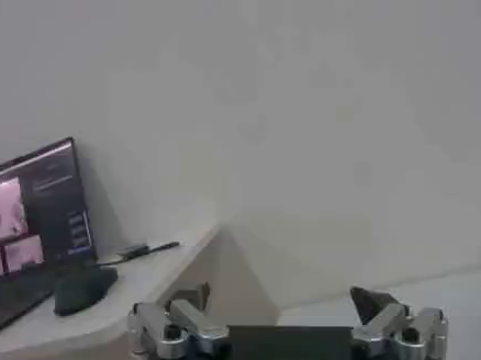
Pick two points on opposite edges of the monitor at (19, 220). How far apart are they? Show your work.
True size ≈ 23.8 cm
Opposite edges: (6, 163), (31, 269)
Size in pixels = √((31 − 6)² + (269 − 163)²) = 109 px
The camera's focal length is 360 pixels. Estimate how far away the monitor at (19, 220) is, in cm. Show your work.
Distance from the camera = focal length × true size ÷ size in pixels = 360 × 23.8 ÷ 109 = 78.6 cm
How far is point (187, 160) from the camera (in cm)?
69.6
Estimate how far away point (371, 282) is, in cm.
66.7
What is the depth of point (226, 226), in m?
0.708
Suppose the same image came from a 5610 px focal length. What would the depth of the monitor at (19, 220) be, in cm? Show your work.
Distance from the camera = focal length × true size ÷ size in pixels = 5610 × 23.8 ÷ 109 = 1224.9 cm
